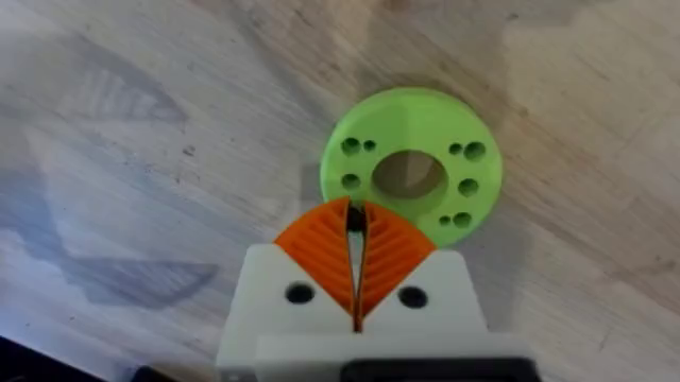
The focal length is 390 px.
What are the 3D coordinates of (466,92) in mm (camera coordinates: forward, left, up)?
(186, -59, 45)

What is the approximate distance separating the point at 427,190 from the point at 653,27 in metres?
0.121

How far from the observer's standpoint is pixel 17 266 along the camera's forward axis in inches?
10.68

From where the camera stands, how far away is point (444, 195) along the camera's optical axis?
0.194 metres

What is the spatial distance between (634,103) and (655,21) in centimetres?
3.6

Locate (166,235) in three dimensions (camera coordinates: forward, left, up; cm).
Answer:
(24.5, 11.3, -3.1)

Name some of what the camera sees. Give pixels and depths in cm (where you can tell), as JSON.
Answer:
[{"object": "tabletop", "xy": [160, 159], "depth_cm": 21.9}, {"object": "tiny dark screw", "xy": [356, 219]}, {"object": "green disc", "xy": [409, 171], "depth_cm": 20.6}]

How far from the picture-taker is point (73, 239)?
254 millimetres

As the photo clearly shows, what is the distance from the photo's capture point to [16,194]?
9.49 inches

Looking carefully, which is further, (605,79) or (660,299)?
(660,299)

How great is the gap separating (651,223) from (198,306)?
11.18 inches

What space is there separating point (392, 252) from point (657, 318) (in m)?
0.208

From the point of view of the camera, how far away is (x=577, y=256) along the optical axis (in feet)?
0.736

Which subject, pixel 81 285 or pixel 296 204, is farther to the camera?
pixel 81 285

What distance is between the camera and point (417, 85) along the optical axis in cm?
18.7

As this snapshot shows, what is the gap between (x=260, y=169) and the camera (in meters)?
0.216

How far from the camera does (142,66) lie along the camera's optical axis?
0.195 metres
